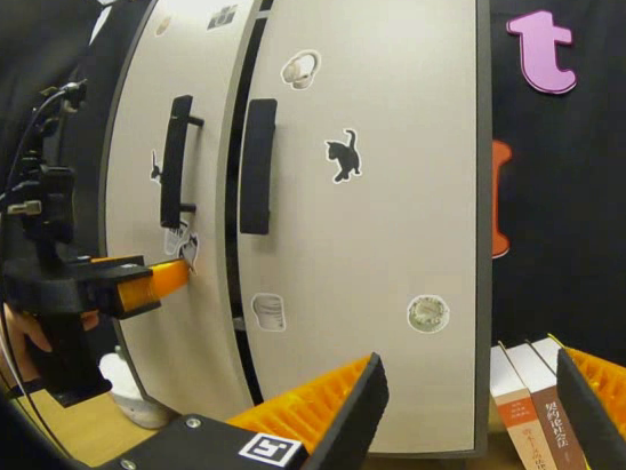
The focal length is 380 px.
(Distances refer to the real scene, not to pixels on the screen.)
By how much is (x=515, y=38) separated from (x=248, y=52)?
0.76m

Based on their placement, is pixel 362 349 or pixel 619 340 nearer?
pixel 362 349

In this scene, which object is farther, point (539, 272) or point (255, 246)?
point (539, 272)

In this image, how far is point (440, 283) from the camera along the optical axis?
0.35 metres

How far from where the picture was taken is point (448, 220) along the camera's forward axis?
34.3cm

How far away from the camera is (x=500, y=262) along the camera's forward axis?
2.498 ft

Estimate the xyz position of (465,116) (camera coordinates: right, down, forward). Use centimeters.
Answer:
(15.2, -13.9, 33.1)

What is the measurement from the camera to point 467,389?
35.5cm

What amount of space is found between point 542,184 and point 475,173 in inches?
21.04

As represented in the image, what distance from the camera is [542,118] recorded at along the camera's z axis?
2.319 ft

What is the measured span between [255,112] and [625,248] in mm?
866

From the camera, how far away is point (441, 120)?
0.34 meters

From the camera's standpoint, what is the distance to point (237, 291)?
412 mm

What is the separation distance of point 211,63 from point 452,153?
33.3 cm

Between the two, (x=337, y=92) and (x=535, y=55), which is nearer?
(x=337, y=92)

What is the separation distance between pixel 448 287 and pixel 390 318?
0.232 feet

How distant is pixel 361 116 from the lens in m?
0.36

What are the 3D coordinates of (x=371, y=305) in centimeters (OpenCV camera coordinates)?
(5.6, 8.3, 36.8)

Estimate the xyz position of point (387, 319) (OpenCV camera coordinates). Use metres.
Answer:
(0.072, 0.100, 0.365)

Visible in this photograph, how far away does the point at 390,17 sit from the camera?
346 mm

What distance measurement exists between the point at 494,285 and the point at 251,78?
2.328 ft
